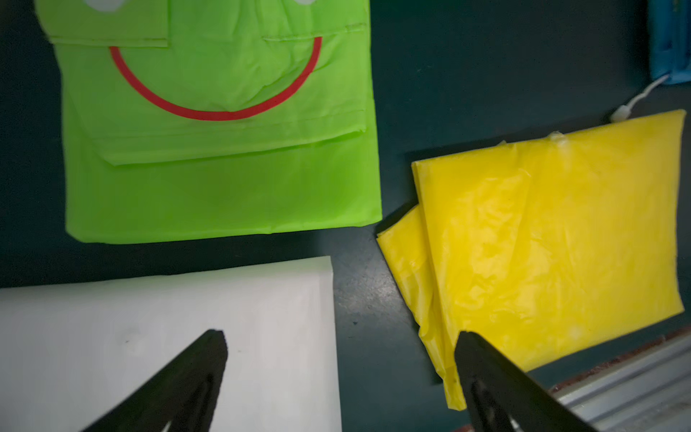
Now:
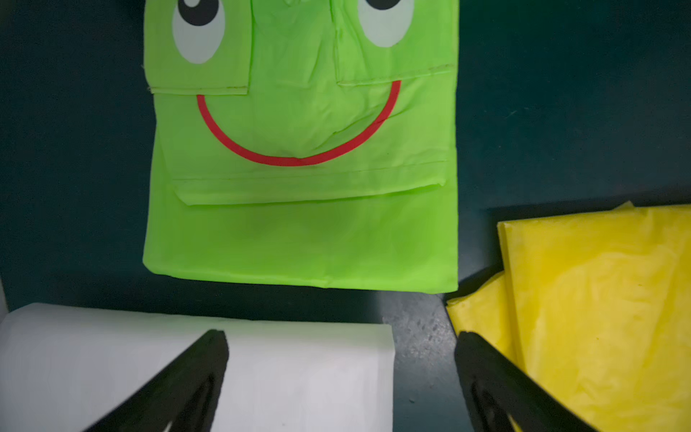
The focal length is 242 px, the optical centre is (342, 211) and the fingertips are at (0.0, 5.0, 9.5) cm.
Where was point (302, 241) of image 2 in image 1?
[242, 193]
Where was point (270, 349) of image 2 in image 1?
[219, 291]
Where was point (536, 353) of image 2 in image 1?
[443, 263]
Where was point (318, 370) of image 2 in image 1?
[267, 301]
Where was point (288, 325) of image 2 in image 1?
[235, 270]
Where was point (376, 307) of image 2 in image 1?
[316, 245]
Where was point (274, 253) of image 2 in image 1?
[214, 206]
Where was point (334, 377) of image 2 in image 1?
[282, 304]
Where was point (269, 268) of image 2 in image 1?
[211, 221]
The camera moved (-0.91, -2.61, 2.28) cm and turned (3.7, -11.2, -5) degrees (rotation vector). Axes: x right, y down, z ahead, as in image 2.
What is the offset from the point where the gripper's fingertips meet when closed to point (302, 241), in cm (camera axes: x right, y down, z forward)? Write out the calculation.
In image 1: (242, 193)
Lens distortion: small
With the camera's turn undone = (242, 193) rotated by (-3.7, 11.2, 5) degrees = (295, 203)
Disparity in y = 203 − 241 = -38 px
Pixels from centre = 203 − 211 = -8 px
Depth = (focal length × move down − pixels from centre × move ahead) / disparity = (242 × (-2.61) − (-8) × 2.28) / (-38) = (-631.62 − (-18.24)) / (-38) = -613.38 / (-38) = 16.1 cm
Right of the camera = (x − centre x) × depth / focal length = (302 − 342) × 16.1 / 242 = -2.7 cm
Down from the camera = (y − centre y) × depth / focal length = (241 − 211) × 16.1 / 242 = 2.0 cm
Offset = (right, down, depth) − fingertips = (-2.7, 2.0, 16.1) − (0.0, 5.0, 9.5) = (-2.7, -3.0, 6.6) cm
Between the fingers? no
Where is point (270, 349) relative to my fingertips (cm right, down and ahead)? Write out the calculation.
In image 1: (219, 291)
Lens distortion: small
With the camera's turn undone = (219, 291) rotated by (-3.7, 11.2, 5) degrees = (265, 293)
Disparity in y = 293 − 349 = -56 px
Pixels from centre = 293 − 211 = 82 px
Depth = (focal length × move down − pixels from centre × move ahead) / disparity = (242 × (-2.61) − 82 × 2.28) / (-56) = (-631.62 − 186.96) / (-56) = -818.58 / (-56) = 14.6 cm
Right of the camera ≈ -4.4 cm
Down from the camera ≈ 7.8 cm
Offset = (right, down, depth) − fingertips = (-4.4, 7.8, 14.6) − (0.0, 5.0, 9.5) = (-4.4, 2.8, 5.1) cm
Between the fingers? no
